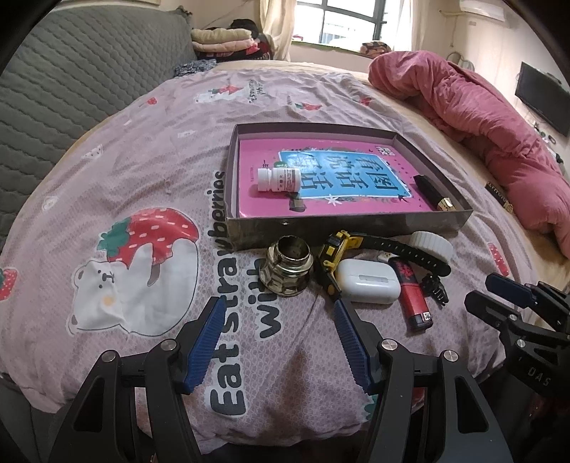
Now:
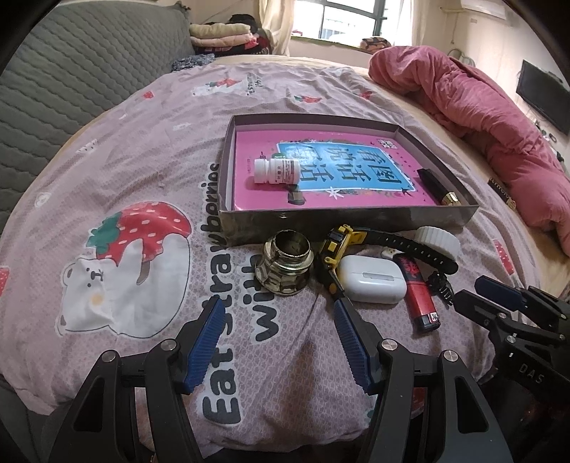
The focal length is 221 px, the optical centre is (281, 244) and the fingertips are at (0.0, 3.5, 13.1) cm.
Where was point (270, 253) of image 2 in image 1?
[273, 256]
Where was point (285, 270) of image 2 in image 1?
[287, 272]
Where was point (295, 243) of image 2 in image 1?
[295, 248]
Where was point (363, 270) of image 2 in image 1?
[360, 272]
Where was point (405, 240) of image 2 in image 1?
[400, 245]
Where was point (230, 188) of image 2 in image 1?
[235, 196]
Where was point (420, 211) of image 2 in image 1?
[415, 216]
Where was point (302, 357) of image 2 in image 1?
[302, 353]
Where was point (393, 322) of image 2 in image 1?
[388, 321]
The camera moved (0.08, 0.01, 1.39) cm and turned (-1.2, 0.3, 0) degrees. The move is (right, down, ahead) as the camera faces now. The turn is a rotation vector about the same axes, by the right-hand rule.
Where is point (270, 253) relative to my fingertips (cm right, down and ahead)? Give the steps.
In image 1: (273, 256)
Lens distortion: small
Corrected for the turn = (273, 256) rotated by (1.2, -0.3, 0) degrees = (272, 251)
Shift in x = 272 − 270 = 2 px, too small to triangulate
Depth by eye ≈ 15.2 cm
Right of the camera = (x − centre x) × depth ÷ focal length = (270 − 281) × 15.2 ÷ 221 = -0.8 cm
Down from the camera = (y − centre y) × depth ÷ focal length = (253 − 244) × 15.2 ÷ 221 = 0.6 cm
From the fingertips = (right, down, depth) − fingertips = (-0.8, 0.6, 15.2) − (0.0, 3.5, 13.1) = (-0.8, -2.9, 2.1) cm
Would closing now pinch that exact spot? no
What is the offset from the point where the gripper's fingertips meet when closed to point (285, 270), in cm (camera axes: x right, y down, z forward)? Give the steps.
In image 1: (287, 272)
Lens distortion: small
Corrected for the turn = (287, 272) rotated by (1.2, -0.3, 0) degrees = (286, 267)
Shift in y = 267 − 270 = -3 px, too small to triangulate
Depth by eye ≈ 14.8 cm
Right of the camera = (x − centre x) × depth ÷ focal length = (285 − 281) × 14.8 ÷ 221 = 0.3 cm
Down from the camera = (y − centre y) × depth ÷ focal length = (270 − 244) × 14.8 ÷ 221 = 1.7 cm
From the fingertips = (right, down, depth) − fingertips = (0.3, 1.7, 14.8) − (0.0, 3.5, 13.1) = (0.3, -1.8, 1.7) cm
Would closing now pinch that exact spot? no
